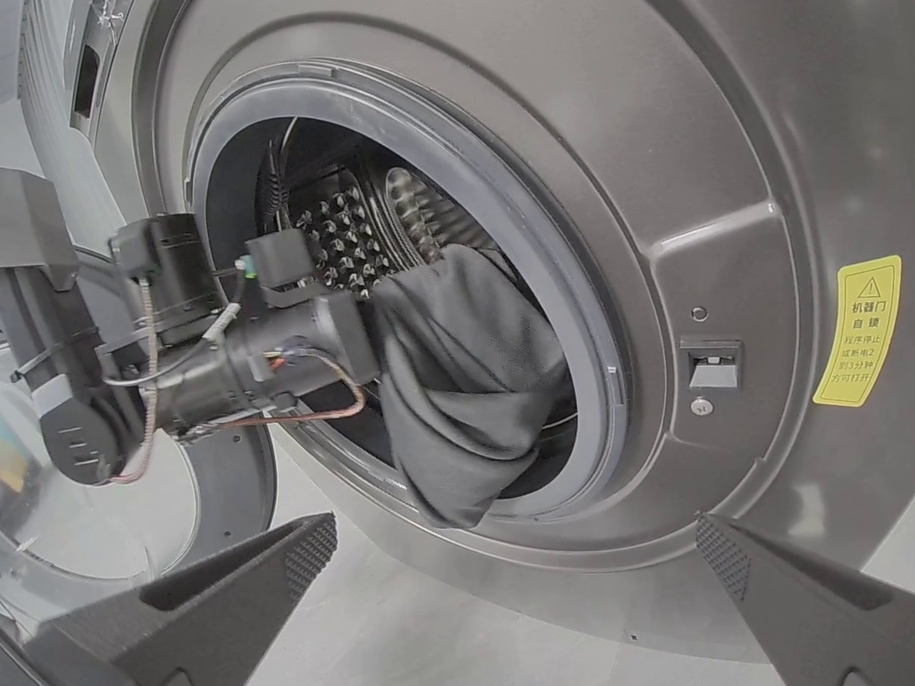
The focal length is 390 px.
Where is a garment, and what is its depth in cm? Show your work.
Location: (464, 385)
Opposite edges: (408, 269), (516, 479)
Size in the image = sqrt((516 - 408)^2 + (479 - 269)^2) = 236 px
True size: about 13.6 cm
Depth = focal length * true size / size in the image = 390 * 13.6 / 236 = 22.5 cm
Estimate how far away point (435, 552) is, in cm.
42.5
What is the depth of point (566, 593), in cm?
32.8
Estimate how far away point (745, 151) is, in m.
0.084
